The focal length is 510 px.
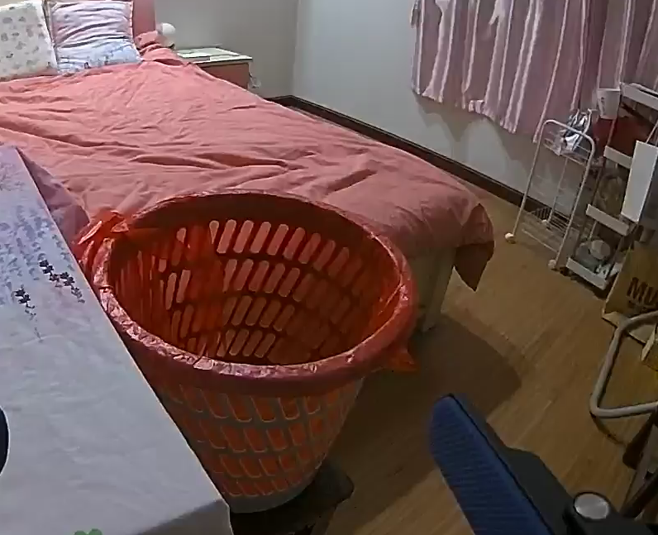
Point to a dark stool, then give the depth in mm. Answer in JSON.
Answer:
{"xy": [289, 512], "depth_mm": 511}

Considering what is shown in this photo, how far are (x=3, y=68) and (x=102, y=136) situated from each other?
908mm

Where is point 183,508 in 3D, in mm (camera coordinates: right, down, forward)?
(-66, 118, 222)

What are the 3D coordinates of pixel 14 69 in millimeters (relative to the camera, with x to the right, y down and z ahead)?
(-1297, -857, 1750)

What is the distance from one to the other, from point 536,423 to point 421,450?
36.4 centimetres

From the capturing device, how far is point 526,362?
57.76 inches

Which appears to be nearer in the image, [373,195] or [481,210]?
[373,195]

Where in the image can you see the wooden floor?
(455, 512)

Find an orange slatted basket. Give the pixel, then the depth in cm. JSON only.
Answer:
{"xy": [252, 330], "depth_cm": 60.9}

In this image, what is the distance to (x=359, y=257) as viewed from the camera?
1.676 ft

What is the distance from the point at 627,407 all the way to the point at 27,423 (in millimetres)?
1582

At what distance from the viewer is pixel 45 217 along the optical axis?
1.407 ft

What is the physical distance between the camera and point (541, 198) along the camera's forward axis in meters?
2.323

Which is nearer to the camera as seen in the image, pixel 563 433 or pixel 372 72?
pixel 563 433

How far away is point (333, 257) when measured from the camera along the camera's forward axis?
21.24 inches

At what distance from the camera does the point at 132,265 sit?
0.450 meters

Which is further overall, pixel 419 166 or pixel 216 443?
pixel 419 166

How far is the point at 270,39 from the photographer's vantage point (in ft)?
9.947

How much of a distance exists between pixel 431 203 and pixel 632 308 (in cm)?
106.4

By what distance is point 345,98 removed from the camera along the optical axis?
310.5 cm

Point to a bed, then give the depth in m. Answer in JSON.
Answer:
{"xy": [140, 131], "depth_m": 1.393}
